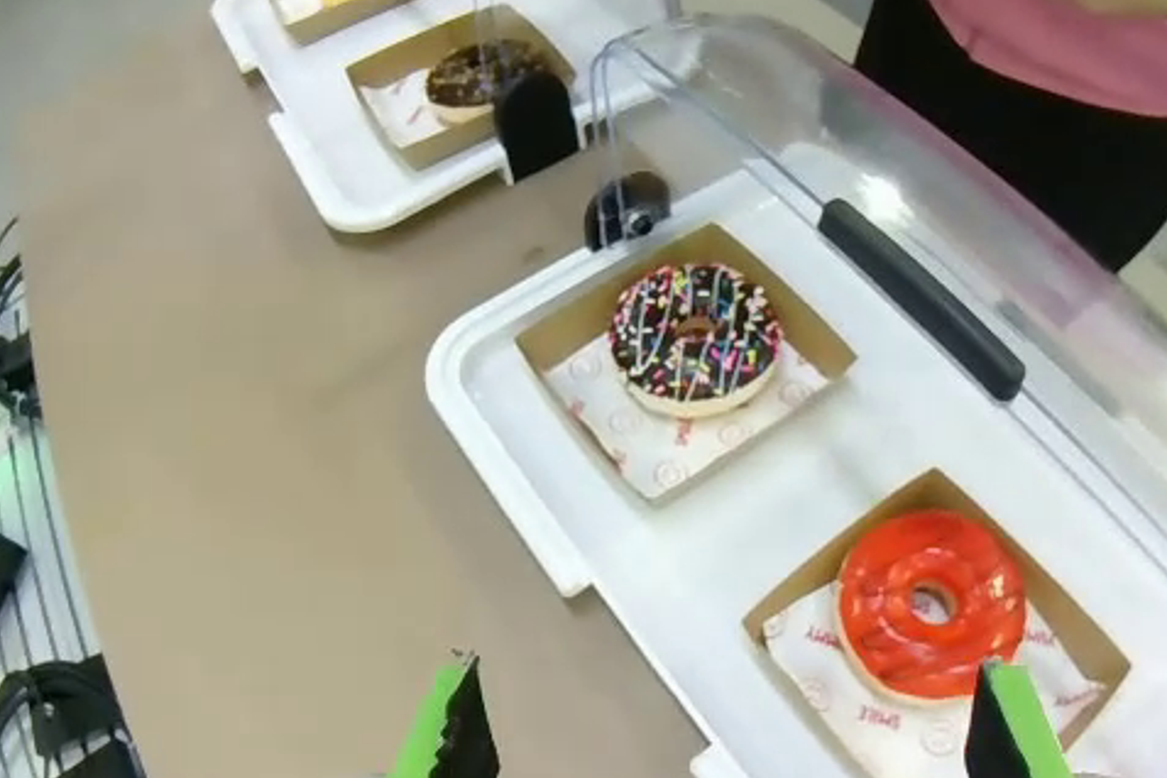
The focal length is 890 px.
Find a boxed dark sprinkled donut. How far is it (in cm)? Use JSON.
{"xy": [766, 353], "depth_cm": 47.0}
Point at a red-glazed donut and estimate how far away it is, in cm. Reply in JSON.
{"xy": [935, 554], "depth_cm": 40.4}
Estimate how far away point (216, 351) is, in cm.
52.3
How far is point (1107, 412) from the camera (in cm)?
27.8
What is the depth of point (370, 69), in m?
0.627
